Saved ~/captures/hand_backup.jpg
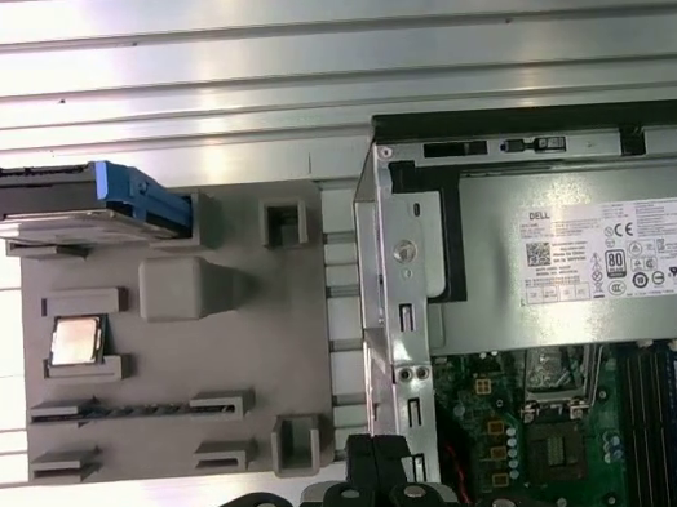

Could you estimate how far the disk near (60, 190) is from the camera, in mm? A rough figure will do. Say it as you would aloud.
Two hundred twenty-three millimetres

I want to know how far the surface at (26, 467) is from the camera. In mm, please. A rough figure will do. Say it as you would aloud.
Three hundred sixty-seven millimetres

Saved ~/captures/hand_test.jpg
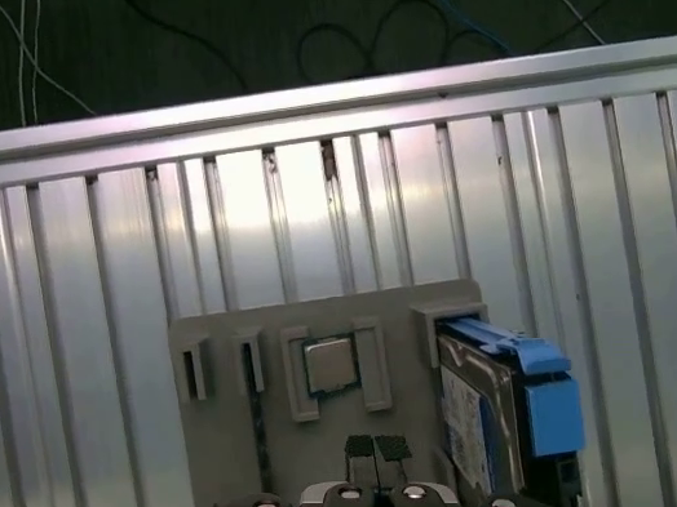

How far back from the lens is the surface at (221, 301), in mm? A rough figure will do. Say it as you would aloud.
Three hundred forty-five millimetres

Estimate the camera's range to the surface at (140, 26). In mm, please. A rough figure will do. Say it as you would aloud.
One thousand one hundred ninety millimetres

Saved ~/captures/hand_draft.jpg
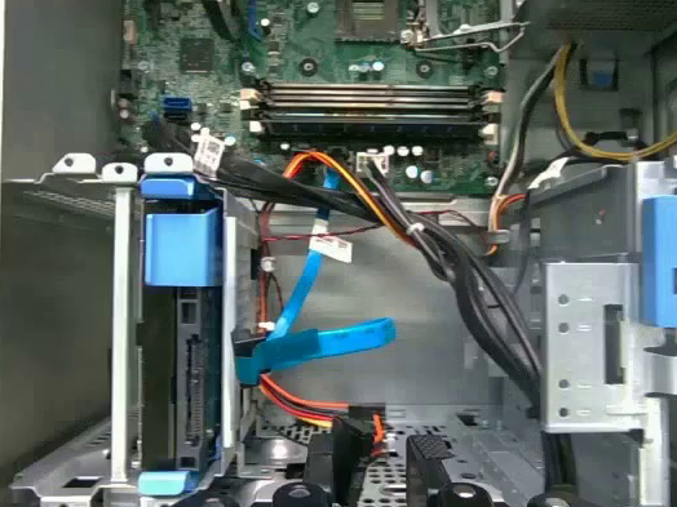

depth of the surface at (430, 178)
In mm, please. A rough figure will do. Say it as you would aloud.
Three hundred fifty-eight millimetres

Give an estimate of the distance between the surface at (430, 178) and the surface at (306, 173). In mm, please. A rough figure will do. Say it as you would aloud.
Eighty-seven millimetres

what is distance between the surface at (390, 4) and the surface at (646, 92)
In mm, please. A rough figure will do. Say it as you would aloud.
One hundred ninety-four millimetres

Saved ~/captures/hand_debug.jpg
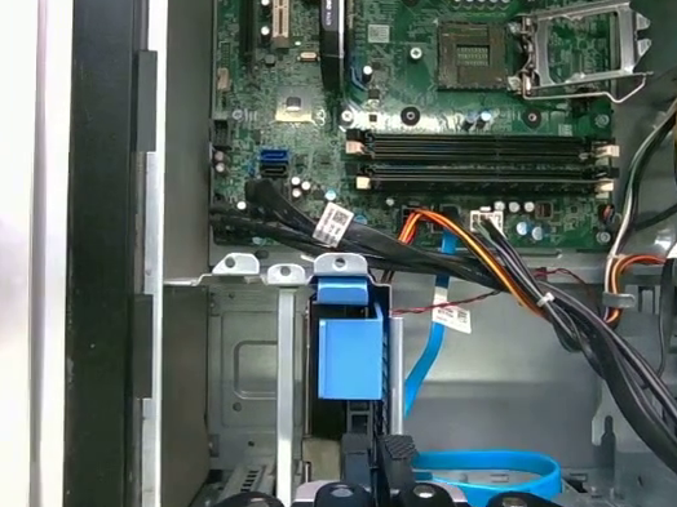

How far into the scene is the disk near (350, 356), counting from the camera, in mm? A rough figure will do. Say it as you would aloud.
One hundred sixty-five millimetres

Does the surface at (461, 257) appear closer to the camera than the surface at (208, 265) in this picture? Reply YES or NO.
YES

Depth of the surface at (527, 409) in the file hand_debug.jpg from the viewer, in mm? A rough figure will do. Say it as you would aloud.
Three hundred twenty-two millimetres

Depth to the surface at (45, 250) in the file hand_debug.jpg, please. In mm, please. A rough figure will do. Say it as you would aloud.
Three hundred twenty-nine millimetres

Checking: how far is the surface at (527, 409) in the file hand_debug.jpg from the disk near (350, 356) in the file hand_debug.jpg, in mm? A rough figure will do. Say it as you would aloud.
Two hundred six millimetres

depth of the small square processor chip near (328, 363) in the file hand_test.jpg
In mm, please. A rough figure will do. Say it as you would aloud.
Three hundred twenty-nine millimetres

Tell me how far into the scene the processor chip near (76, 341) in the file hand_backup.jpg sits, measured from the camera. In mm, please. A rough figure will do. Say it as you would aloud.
Three hundred fifty-five millimetres

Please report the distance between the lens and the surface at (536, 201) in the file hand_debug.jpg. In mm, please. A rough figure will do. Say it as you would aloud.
Three hundred four millimetres

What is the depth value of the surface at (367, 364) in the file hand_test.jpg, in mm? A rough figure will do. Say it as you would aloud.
Three hundred thirty-one millimetres

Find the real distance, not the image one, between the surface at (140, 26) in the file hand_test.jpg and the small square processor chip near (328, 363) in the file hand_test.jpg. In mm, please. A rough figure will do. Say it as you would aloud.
One thousand one hundred forty-two millimetres

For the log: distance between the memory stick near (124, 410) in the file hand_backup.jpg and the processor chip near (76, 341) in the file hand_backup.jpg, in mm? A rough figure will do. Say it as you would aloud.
Fifty-nine millimetres

